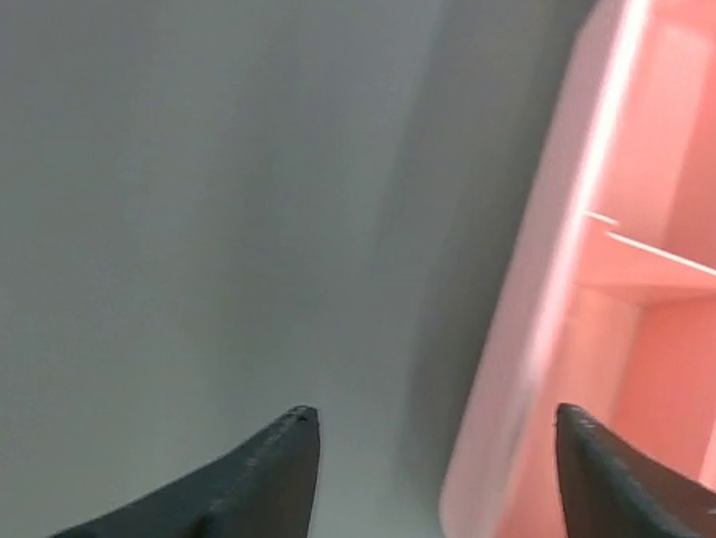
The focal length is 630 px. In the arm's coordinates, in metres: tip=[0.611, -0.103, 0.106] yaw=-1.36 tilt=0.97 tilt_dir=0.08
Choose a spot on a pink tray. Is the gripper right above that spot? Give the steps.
Pink tray: pixel (636, 318)
Spot straight below the gripper: (395, 411)
Gap right in the picture ≈ 0.090 m
Gap up in the picture ≈ 0.034 m
Picture right, in the arm's axes = (cos(yaw), sin(yaw)) = (cos(-1.36), sin(-1.36)) = (0.209, -0.978)
Picture up, in the arm's axes = (-sin(yaw), cos(yaw)) = (0.978, 0.209)
Move = gap right × picture right + gap up × picture up = 0.090 × (0.209, -0.978) + 0.034 × (0.978, 0.209) = (0.052, -0.081) m
Target = tip + move = (0.611, -0.103) + (0.052, -0.081) = (0.663, -0.184) m
Distance to move = √(0.052² + (-0.081)²) = 0.096 m
Lined up (within 0.02 m)? 0.096 ≥ 0.02, so no
